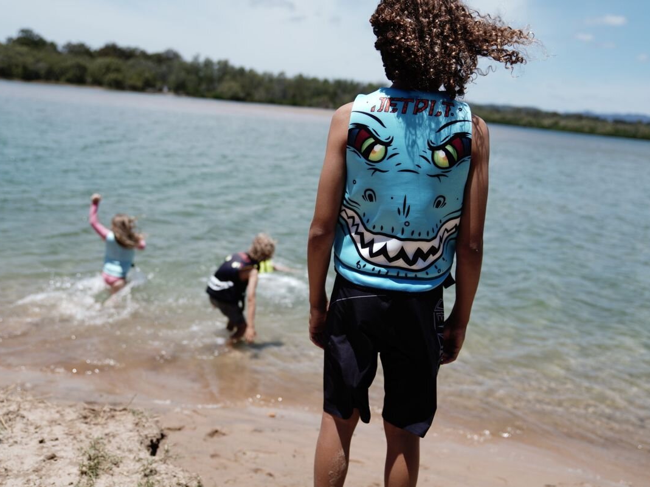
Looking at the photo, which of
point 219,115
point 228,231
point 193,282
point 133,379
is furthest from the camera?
point 219,115

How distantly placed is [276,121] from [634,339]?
149 feet

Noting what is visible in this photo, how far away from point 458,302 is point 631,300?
853 centimetres

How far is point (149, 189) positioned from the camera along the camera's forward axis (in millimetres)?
15084

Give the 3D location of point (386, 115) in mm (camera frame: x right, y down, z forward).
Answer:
(225, -469, 2126)

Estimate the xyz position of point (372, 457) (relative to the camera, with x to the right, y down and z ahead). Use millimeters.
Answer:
(331, 1496, 4049)

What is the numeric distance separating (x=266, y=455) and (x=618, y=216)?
17.2 m

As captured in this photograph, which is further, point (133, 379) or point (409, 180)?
point (133, 379)

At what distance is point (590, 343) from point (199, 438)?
18.1 feet

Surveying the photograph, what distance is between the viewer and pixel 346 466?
2365mm

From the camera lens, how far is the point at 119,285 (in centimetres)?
740

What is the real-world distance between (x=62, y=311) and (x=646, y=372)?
6.85m

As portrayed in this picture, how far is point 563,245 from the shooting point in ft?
43.3

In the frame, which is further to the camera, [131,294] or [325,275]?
[131,294]

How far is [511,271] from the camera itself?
10547 millimetres

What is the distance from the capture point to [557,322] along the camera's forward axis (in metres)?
8.16

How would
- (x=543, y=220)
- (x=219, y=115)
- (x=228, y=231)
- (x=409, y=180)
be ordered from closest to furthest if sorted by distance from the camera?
(x=409, y=180), (x=228, y=231), (x=543, y=220), (x=219, y=115)

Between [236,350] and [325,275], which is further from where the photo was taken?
[236,350]

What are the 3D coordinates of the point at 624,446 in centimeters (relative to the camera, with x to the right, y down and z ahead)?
(261, 176, 504)

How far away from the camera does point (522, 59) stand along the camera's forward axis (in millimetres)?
2301

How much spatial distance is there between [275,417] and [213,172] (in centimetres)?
1505

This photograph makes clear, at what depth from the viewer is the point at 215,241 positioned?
10893 mm

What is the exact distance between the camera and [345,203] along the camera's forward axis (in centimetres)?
221
